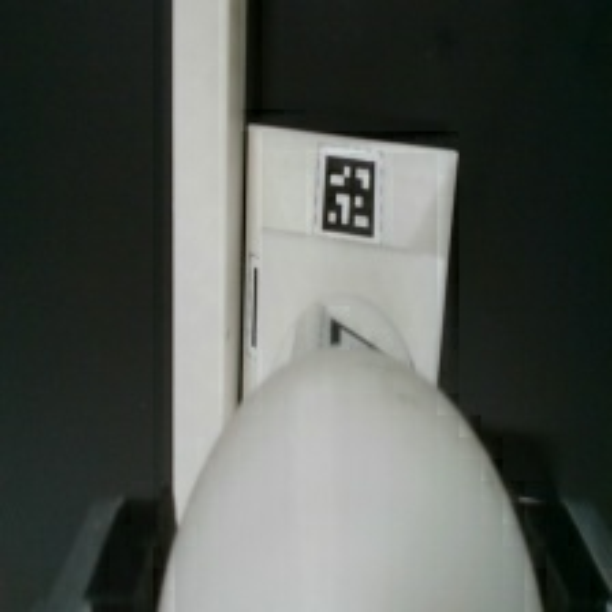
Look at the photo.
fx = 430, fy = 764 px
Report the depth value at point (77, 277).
20.2 cm
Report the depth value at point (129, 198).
19.6 cm
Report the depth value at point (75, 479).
21.6 cm
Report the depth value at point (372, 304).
12.8 cm
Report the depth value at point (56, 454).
21.5 cm
